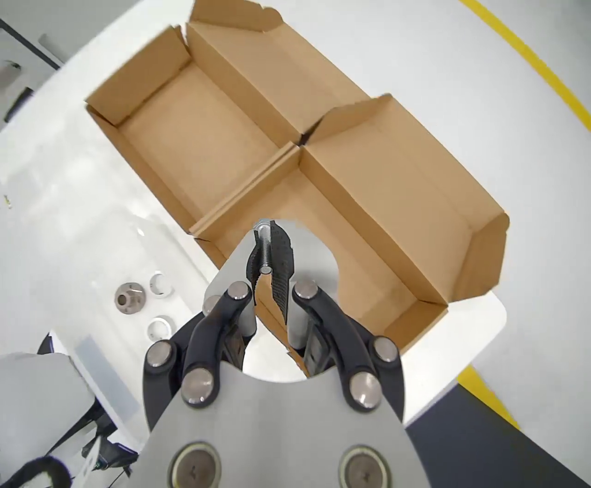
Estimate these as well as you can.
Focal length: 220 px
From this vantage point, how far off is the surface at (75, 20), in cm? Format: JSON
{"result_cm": 54.9}
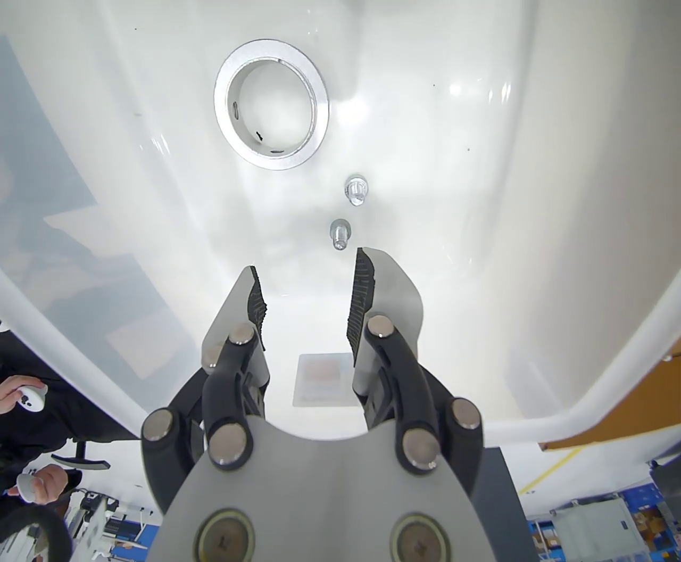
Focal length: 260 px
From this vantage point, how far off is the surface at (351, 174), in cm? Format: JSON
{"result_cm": 13.5}
